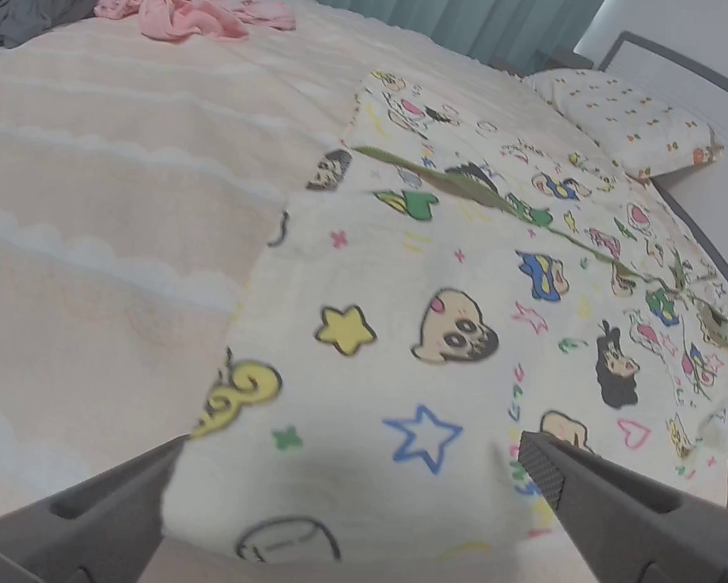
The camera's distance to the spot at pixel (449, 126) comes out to 30.9cm.
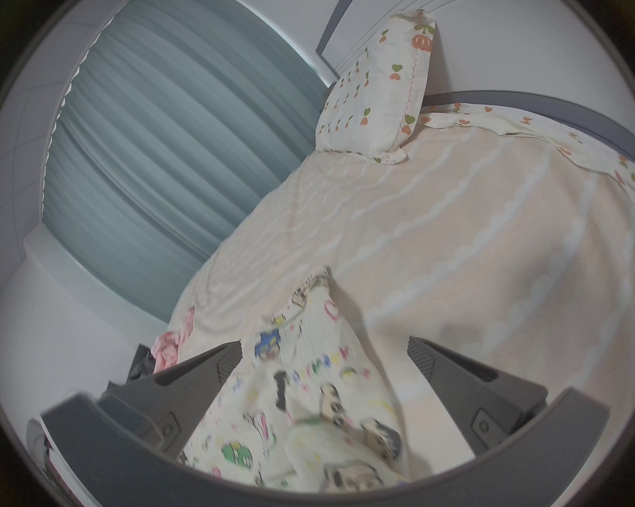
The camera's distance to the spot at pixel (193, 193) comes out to 117.3cm.
